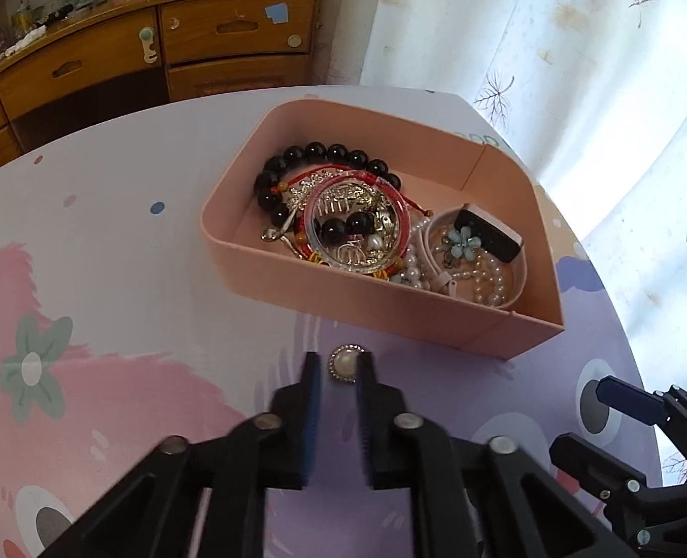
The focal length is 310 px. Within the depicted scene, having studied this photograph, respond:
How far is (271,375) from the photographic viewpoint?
0.143 m

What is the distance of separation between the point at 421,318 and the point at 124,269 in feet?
0.558

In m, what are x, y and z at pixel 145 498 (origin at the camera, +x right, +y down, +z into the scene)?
(-0.046, 0.051, 0.048)

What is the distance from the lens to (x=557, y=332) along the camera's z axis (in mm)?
127

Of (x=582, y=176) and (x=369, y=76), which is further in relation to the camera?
(x=369, y=76)

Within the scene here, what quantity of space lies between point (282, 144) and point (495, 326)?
0.177 m

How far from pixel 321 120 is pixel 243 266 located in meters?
0.127

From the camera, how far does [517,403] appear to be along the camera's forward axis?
0.505 feet

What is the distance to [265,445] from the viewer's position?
0.069 metres

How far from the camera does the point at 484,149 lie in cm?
19.5

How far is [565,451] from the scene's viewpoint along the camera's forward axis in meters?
0.104

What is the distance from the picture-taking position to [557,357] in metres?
0.173

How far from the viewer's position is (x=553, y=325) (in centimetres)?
12.4

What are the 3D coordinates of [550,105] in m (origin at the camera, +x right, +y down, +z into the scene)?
(0.203, -0.168, 0.220)

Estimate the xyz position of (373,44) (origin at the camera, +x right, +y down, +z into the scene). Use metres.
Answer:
(0.043, -0.325, 0.343)

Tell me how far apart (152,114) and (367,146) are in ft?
0.693

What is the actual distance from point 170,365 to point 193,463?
0.282 feet

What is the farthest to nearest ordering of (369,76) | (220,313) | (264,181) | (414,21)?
(369,76) > (414,21) > (264,181) > (220,313)

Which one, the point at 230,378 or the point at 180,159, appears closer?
the point at 230,378

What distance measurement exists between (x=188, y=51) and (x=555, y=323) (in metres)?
0.784

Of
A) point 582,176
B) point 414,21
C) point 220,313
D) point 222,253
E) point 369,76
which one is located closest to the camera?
point 222,253

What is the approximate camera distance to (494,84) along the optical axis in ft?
0.926

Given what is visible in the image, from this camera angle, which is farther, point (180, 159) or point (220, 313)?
point (180, 159)
